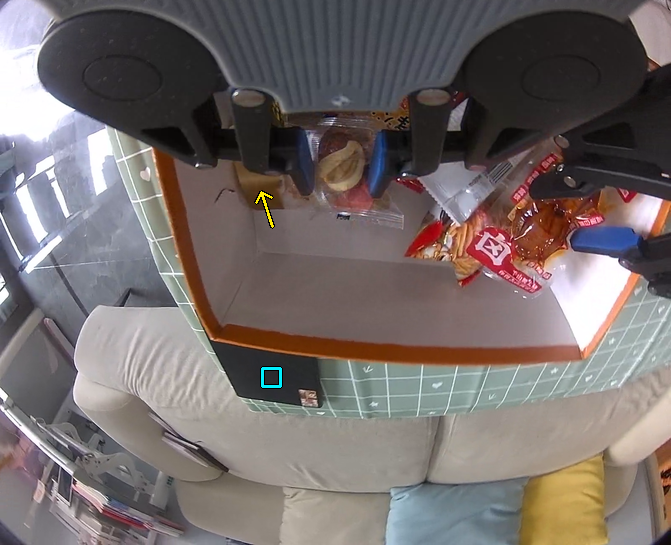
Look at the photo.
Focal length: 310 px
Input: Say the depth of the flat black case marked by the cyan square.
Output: Roughly 41.8 centimetres.
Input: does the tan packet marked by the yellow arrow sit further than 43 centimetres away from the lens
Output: No.
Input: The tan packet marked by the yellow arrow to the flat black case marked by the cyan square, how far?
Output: Roughly 28.2 centimetres.
